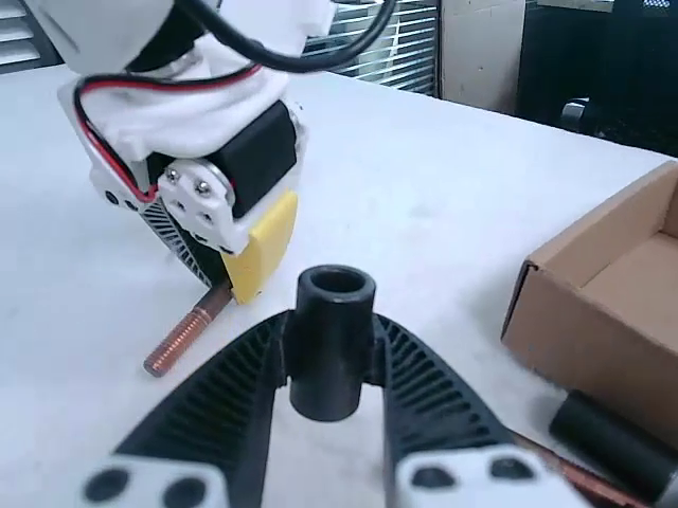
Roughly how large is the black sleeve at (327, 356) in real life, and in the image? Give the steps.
Actual size ~ 4.2 cm
Edge pixels: (325, 422), (331, 265)
Apparent size = sqrt((331 - 325)**2 + (422 - 265)**2) = 157 px
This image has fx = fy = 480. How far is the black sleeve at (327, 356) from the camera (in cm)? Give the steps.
Distance = focal length * actual size / apparent size = 480 * 4.2 / 157 = 12.8 cm
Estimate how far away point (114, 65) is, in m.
0.134
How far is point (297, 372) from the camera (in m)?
0.126
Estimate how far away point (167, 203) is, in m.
0.160
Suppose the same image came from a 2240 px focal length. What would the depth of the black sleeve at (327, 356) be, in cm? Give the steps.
Distance = focal length * actual size / apparent size = 2240 * 4.2 / 157 = 59.9 cm
